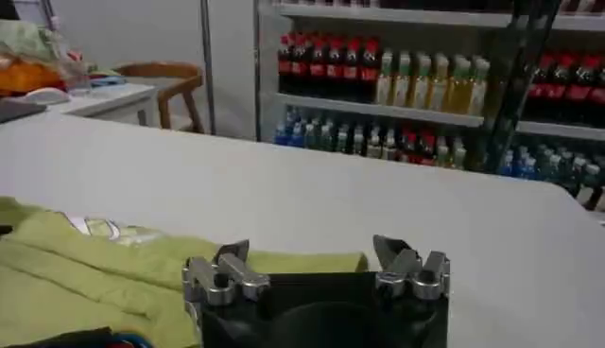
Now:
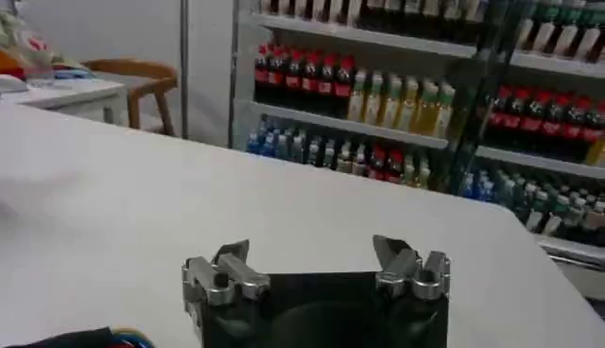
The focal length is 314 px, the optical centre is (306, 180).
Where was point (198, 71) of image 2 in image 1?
[222, 67]
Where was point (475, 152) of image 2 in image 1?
[515, 128]
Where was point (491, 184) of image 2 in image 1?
[533, 161]
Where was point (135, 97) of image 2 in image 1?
[165, 99]
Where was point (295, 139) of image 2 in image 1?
[323, 128]
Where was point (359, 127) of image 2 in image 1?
[388, 110]
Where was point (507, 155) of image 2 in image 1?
[550, 128]
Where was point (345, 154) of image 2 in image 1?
[375, 140]
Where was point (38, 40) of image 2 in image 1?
[74, 51]
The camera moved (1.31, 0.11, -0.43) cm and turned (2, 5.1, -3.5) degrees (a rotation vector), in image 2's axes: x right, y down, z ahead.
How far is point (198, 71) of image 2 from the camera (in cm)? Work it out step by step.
Match in image 1: (222, 67)
Lens distortion: small
Without the rotation = (222, 67) rotated by (-2, -5.1, 3.5) degrees = (199, 71)
Shift in x = 199 − 198 = 1 px, too small to triangulate
Depth ≈ 201.0 cm
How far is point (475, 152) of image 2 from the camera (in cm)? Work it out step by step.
Match in image 1: (515, 128)
Lens distortion: small
Without the rotation = (515, 128) rotated by (-2, -5.1, 3.5) degrees = (478, 153)
Shift in x = 478 − 475 = 3 px, too small to triangulate
Depth ≈ 120.3 cm
